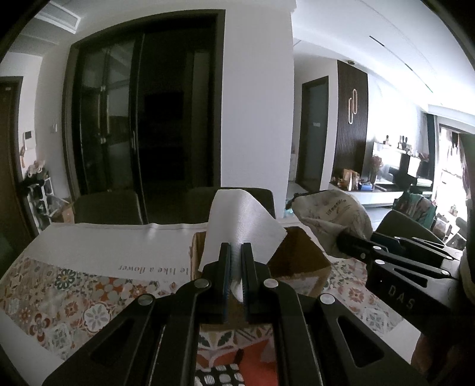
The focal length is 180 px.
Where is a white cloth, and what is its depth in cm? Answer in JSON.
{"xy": [237, 223], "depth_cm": 15.1}
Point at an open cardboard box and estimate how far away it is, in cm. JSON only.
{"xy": [299, 261], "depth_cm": 38.1}
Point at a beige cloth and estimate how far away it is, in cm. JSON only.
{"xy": [336, 216], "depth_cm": 16.5}
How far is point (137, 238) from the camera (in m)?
0.576
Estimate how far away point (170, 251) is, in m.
0.530
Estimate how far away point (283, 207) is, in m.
1.697
